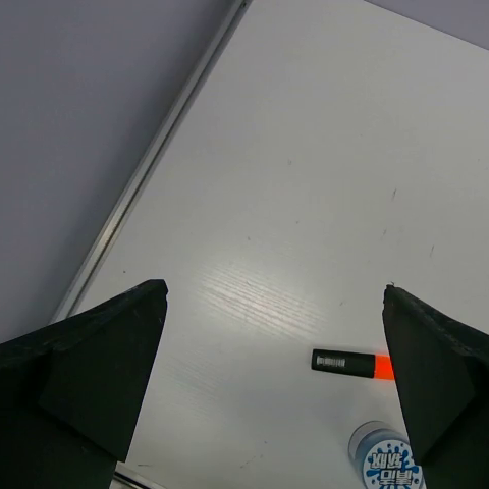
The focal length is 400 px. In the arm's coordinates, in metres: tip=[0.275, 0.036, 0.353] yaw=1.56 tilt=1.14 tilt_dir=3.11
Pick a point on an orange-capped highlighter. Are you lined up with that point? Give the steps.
Orange-capped highlighter: at (355, 364)
Spot straight below the gripper: (269, 335)
Gap right in the image ≈ 0.099 m
Gap up in the image ≈ -0.033 m
Image right, in the arm's axes = (cos(yaw), sin(yaw)) = (cos(1.56), sin(1.56)) = (0.011, 1.000)
Image up, in the arm's axes = (-sin(yaw), cos(yaw)) = (-1.000, 0.011)
Move = gap right × image right + gap up × image up = 0.099 × (0.011, 1.000) + (-0.033) × (-1.000, 0.011) = (0.034, 0.099) m
New position = tip + move = (0.275, 0.036) + (0.034, 0.099) = (0.309, 0.135) m
Distance to move = √(0.034² + 0.099²) = 0.105 m
Lined up (within 0.02 m)? 0.105 ≥ 0.02, so no
